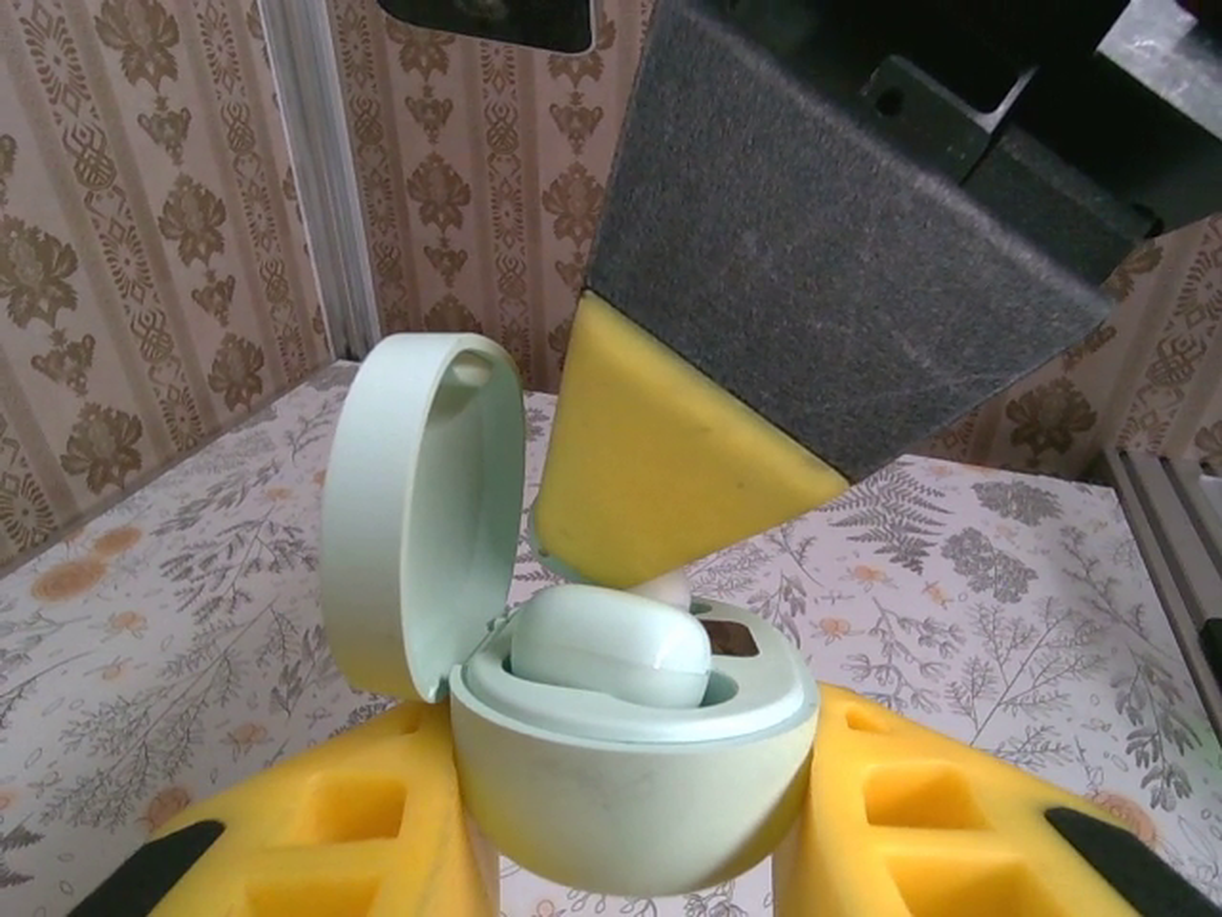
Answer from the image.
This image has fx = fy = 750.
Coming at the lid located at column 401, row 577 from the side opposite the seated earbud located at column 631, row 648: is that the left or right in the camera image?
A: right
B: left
B

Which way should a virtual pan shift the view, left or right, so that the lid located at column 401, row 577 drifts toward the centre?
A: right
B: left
B

